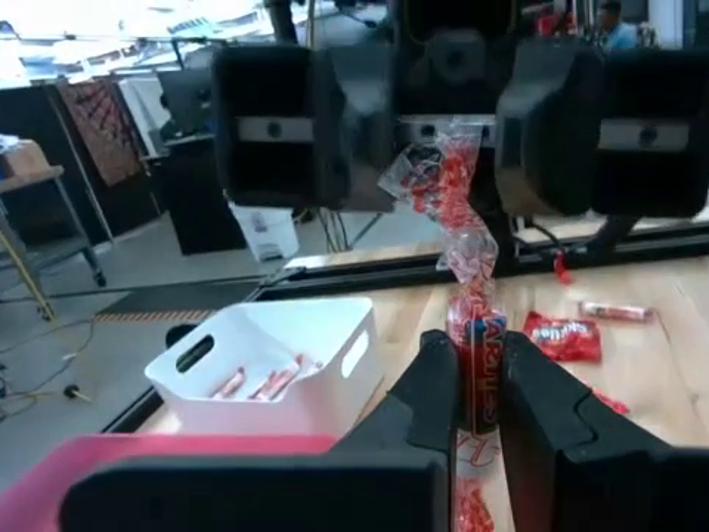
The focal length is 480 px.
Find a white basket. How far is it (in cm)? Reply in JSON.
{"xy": [324, 327], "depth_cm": 52.0}
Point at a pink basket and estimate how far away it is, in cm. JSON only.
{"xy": [21, 510], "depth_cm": 35.0}
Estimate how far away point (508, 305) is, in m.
0.589
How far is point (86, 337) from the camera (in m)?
3.139
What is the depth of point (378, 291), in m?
0.703
